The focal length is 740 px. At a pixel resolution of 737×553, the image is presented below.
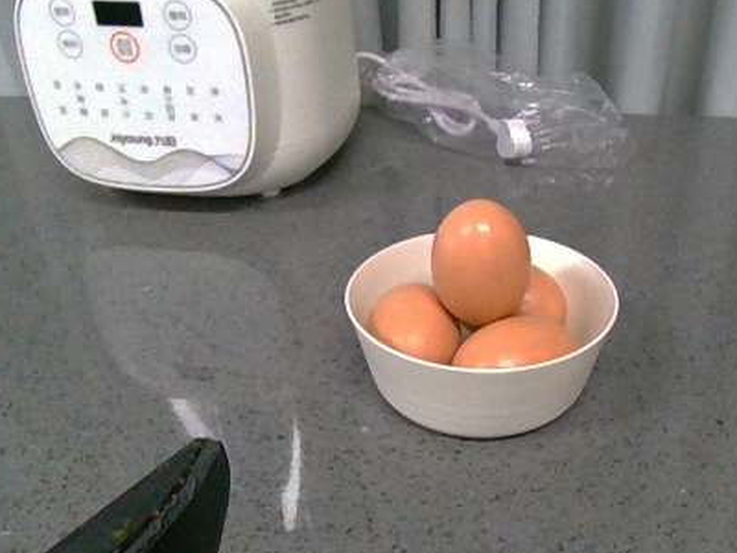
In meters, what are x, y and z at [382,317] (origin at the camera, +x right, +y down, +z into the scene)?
(0.007, 0.018, 0.327)

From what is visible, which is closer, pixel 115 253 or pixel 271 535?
pixel 271 535

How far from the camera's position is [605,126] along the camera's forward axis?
0.57 metres

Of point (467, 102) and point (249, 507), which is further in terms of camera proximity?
point (467, 102)

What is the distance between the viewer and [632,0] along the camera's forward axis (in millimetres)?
669

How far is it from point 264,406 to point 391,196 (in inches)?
9.67

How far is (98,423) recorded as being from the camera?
1.094ft

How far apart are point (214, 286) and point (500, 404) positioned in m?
0.21

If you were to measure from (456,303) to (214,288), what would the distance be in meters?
0.17

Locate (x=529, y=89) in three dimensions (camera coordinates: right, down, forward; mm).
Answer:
(128, -149, 577)

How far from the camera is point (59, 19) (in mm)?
466

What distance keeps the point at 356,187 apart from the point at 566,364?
312mm

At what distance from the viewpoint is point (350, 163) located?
0.60m

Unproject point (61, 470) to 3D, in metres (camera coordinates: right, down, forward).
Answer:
(-0.123, 0.079, 0.308)

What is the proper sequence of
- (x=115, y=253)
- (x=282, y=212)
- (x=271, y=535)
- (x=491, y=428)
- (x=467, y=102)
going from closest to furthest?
1. (x=271, y=535)
2. (x=491, y=428)
3. (x=115, y=253)
4. (x=282, y=212)
5. (x=467, y=102)

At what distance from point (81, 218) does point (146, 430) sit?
0.25m

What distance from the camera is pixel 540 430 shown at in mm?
310

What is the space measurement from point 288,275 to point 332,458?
6.34 inches

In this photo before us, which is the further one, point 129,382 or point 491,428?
point 129,382

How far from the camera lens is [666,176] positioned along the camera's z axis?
1.833 feet

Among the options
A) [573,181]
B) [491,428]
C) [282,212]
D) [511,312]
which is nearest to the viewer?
[491,428]

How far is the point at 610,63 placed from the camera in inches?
27.97

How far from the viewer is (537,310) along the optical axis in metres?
0.33
